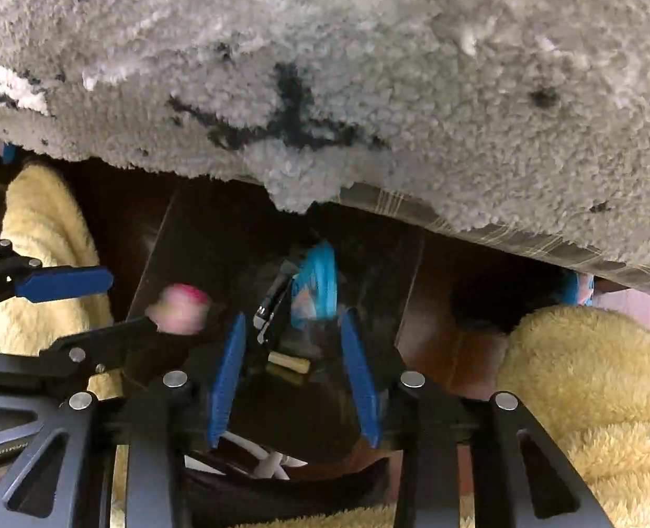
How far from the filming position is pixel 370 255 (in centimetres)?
21.6

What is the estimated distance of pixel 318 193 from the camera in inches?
6.08

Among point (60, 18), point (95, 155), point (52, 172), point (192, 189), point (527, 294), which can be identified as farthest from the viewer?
point (52, 172)

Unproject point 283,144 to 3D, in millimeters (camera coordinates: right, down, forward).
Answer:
(-17, -49, 126)

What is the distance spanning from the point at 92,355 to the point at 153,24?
12.6 cm

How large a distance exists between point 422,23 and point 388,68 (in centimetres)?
1.9

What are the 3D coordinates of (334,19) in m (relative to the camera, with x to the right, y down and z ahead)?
(0.004, -0.063, 0.066)

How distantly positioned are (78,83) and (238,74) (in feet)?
0.306

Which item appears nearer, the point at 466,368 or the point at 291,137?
the point at 291,137

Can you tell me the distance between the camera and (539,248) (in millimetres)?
146

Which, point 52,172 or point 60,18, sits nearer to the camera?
point 60,18

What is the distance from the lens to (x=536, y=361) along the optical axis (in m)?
0.230

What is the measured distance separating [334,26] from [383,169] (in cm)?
6.8

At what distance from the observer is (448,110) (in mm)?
86

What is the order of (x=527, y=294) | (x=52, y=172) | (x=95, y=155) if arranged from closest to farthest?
(x=95, y=155) < (x=527, y=294) < (x=52, y=172)

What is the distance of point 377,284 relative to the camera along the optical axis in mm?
213

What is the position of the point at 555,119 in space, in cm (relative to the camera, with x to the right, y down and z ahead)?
(7.0, -4.1, 7.1)

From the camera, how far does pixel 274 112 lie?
0.110 meters

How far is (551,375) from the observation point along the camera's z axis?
0.669 ft

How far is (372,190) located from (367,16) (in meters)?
0.101

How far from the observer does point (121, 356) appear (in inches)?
4.51

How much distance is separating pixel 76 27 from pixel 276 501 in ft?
1.031

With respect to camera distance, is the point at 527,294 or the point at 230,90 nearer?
the point at 230,90
